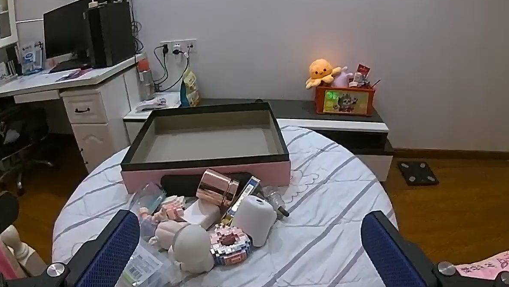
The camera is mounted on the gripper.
> When you look at this picture and think about how far things are from the camera, which would you say is nearer, the copper cup located at x=217, y=187 or the orange toy box located at x=346, y=101?
the copper cup
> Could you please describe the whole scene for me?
A round table with a white quilted cover holds an open, shallow box and a pile of small items in front of it. Behind it are a desk with a monitor on the left and a low cabinet with some toys on top, all against a plain pale wall.
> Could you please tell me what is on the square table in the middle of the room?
The table is actually round, and it holds a shallow open box and a pile of small items.
> need width of the white rounded block located at x=254, y=218
~0.057 m
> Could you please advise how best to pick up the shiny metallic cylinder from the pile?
Grip its sides gently to avoid scratches.
